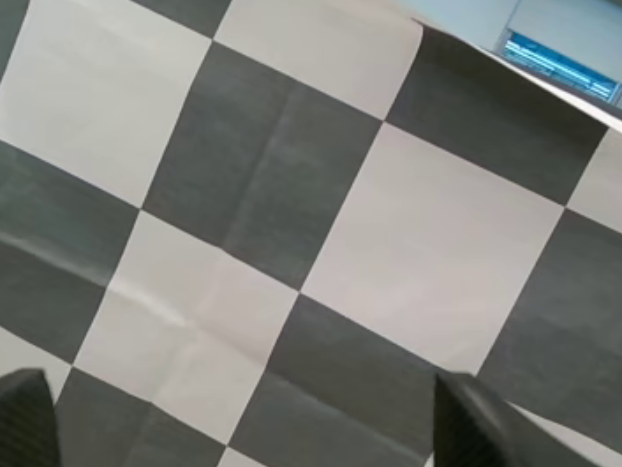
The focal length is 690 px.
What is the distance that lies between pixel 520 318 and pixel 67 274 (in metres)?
0.387

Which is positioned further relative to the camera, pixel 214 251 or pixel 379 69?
pixel 214 251

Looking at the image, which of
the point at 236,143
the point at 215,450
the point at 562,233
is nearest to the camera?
the point at 562,233

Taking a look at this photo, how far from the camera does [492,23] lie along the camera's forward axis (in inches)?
202.44

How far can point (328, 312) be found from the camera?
571 mm

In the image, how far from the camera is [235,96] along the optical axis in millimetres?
562

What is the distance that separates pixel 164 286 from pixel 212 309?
0.153 ft

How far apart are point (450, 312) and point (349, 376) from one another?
100 millimetres

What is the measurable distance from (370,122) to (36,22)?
29.5 centimetres

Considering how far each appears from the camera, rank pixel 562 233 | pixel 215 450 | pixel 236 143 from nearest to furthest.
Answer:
pixel 562 233 < pixel 236 143 < pixel 215 450

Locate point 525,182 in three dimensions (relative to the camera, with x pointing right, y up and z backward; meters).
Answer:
(0.168, 0.040, -0.531)

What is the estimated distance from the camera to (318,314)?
57.4 cm

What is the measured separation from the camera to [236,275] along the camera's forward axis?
58.5 cm

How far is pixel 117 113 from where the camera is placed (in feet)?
1.895

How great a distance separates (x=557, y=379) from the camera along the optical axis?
53.3cm

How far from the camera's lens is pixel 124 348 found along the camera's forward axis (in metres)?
0.611

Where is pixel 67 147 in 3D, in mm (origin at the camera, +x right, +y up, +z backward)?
(-209, 75, -588)

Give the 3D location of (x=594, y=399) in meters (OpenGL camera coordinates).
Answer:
(0.220, -0.128, -0.528)

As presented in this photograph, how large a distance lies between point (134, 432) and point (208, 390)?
0.266 feet

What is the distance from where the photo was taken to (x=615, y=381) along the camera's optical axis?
0.523 metres

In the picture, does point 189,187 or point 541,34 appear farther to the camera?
point 541,34

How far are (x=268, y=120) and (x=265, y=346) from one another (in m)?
0.191
